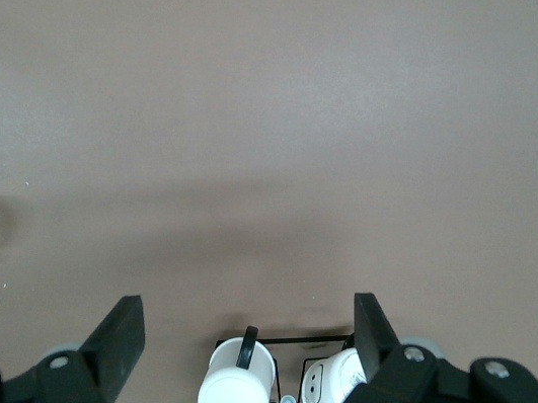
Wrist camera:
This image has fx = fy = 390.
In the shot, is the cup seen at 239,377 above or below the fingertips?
Below.
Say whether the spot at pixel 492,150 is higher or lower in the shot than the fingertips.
Higher.
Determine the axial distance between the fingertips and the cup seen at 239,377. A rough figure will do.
Around 0.28m.
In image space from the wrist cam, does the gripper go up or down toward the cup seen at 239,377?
Down.
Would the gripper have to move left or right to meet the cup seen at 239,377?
Left.
